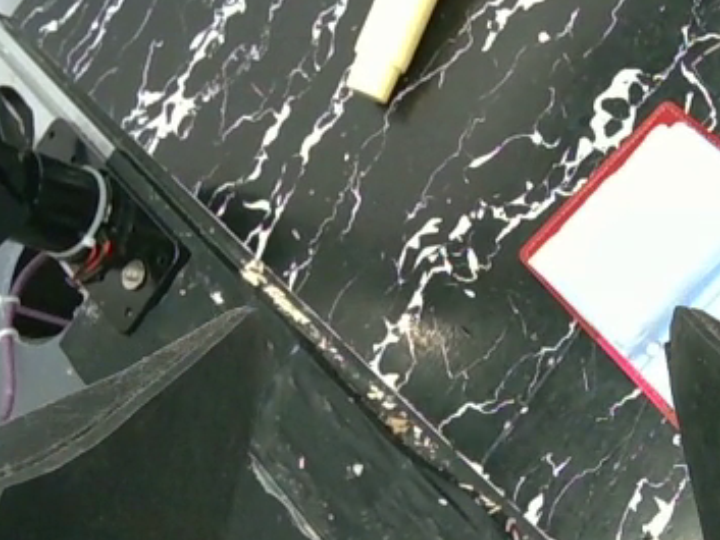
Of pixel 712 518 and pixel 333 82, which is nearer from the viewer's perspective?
pixel 712 518

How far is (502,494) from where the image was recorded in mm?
371

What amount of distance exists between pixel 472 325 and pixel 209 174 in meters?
0.225

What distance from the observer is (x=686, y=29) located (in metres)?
0.365

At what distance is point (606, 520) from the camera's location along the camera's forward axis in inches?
13.34

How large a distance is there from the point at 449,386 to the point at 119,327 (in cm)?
24.8

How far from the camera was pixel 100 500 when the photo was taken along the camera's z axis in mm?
91

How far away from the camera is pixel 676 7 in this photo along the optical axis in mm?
371

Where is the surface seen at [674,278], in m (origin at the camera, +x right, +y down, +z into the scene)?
(0.137, 0.004, 0.337)

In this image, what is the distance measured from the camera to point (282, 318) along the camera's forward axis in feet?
1.553

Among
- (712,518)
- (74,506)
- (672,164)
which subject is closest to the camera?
(74,506)

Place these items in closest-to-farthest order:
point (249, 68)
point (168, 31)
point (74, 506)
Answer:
point (74, 506), point (249, 68), point (168, 31)

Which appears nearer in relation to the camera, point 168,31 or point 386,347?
point 386,347

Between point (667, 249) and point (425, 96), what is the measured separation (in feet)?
0.560

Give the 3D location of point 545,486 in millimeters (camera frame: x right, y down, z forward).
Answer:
(84, 97, 358)

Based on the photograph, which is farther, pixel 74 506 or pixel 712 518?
pixel 712 518

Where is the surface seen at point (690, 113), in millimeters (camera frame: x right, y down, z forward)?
(155, -74, 355)

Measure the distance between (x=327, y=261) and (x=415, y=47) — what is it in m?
0.131

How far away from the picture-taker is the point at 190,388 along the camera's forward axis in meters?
0.117

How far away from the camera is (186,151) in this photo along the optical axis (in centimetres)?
55.5

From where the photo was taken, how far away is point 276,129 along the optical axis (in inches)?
20.09

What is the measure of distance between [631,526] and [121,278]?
0.365 metres

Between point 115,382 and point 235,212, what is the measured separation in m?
0.409
